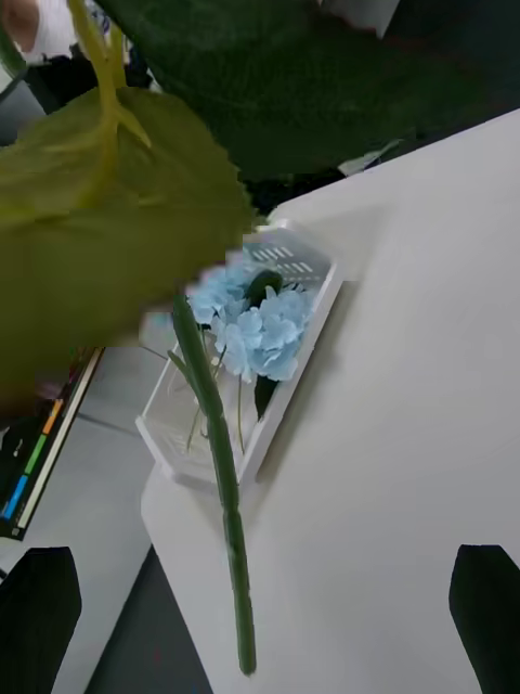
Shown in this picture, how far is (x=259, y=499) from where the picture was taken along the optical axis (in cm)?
55.5

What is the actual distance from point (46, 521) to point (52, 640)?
249.1 cm

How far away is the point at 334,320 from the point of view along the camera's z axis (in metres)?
0.58

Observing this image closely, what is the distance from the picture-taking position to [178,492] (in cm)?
76.9

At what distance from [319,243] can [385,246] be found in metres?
0.09

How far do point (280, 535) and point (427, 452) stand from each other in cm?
21.2

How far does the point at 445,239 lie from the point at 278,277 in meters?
0.21

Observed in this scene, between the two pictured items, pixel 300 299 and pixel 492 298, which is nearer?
pixel 492 298

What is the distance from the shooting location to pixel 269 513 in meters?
0.53

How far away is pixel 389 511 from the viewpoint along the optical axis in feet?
1.26

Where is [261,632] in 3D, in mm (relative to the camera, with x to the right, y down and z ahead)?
(8, 307, 455)

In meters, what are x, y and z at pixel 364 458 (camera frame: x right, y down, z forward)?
(0.112, 0.112, 0.434)

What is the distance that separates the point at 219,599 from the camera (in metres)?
0.54

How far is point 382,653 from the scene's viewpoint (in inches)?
13.16

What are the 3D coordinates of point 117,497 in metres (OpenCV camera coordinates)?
(-0.763, 0.830, 2.367)

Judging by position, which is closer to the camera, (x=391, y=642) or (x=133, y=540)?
(x=391, y=642)

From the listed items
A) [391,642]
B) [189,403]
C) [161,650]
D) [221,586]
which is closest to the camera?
[391,642]

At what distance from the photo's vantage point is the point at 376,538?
383 mm

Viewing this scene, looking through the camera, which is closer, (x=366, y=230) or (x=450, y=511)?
(x=450, y=511)

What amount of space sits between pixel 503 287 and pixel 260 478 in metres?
0.37

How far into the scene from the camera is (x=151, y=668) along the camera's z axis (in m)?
2.08

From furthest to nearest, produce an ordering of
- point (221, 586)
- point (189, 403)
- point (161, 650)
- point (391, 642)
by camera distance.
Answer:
point (161, 650) → point (189, 403) → point (221, 586) → point (391, 642)

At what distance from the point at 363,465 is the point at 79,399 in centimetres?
172.7
